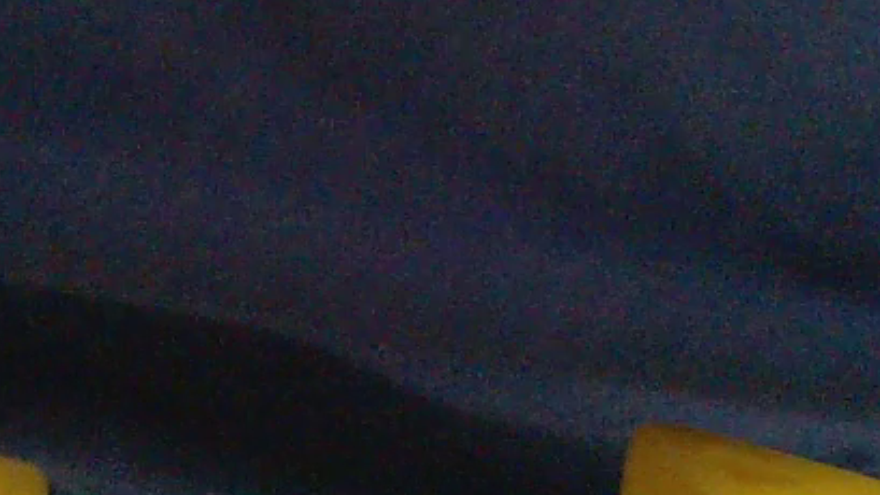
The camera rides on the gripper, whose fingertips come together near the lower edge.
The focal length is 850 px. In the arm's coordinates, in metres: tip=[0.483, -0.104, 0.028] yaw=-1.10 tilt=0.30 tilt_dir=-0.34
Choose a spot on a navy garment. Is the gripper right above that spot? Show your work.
Navy garment: at (478, 24)
Spot straight below the gripper: (320, 440)
Error right in the picture ≈ 0.016 m
Error up in the picture ≈ 0.048 m
Picture right, in the arm's axes = (cos(yaw), sin(yaw)) = (cos(-1.10), sin(-1.10)) = (0.454, -0.891)
Picture up, in the arm's axes = (-sin(yaw), cos(yaw)) = (0.891, 0.454)
Move = error right × picture right + error up × picture up = 0.016 × (0.454, -0.891) + 0.048 × (0.891, 0.454) = (0.050, 0.008) m
New position = tip + move = (0.483, -0.104) + (0.050, 0.008) = (0.533, -0.096) m
Length of the move = √(0.050² + 0.008²) = 0.051 m
Lined up (within 0.02 m)? 0.051 ≥ 0.02, so no
